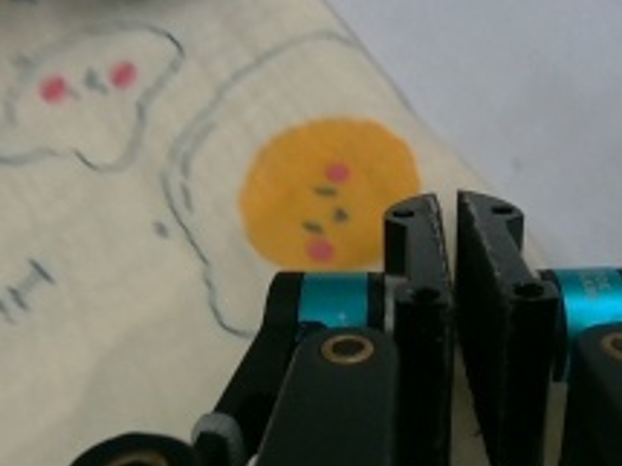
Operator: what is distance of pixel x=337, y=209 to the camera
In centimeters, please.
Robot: 12.9
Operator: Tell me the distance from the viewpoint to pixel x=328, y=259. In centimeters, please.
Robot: 10.8
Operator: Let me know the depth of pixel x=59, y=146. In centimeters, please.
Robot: 17.2
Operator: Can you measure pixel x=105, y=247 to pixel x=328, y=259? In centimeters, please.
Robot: 6.7
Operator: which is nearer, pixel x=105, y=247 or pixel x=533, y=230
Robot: pixel x=533, y=230
